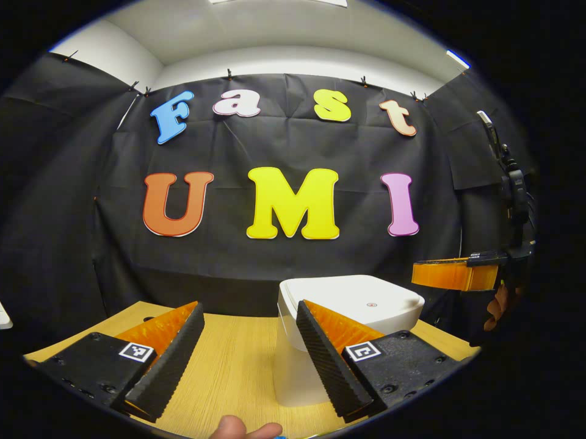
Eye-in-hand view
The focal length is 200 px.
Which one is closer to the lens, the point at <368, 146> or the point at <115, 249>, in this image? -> Going with the point at <115, 249>.
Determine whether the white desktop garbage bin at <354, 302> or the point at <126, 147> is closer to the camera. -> That's the white desktop garbage bin at <354, 302>.
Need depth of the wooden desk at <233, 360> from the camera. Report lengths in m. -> Close to 0.342m.
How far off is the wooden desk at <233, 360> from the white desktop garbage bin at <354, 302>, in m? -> About 0.367m, straight-line.
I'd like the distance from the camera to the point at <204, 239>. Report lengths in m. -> 0.614m.
